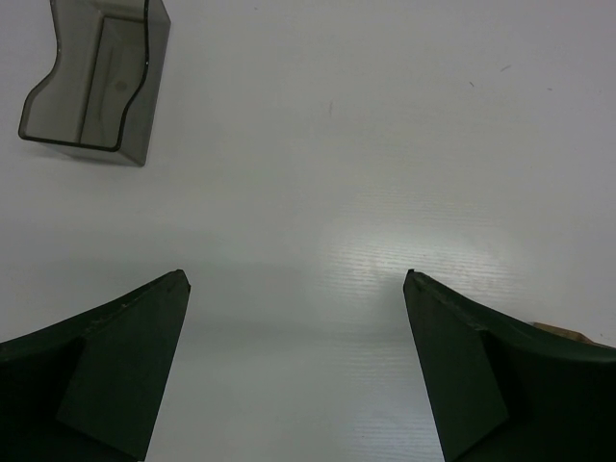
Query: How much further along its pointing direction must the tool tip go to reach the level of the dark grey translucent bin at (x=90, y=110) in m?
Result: The approach depth from the fingertips to the dark grey translucent bin is about 0.240 metres.
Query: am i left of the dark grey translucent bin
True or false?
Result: False
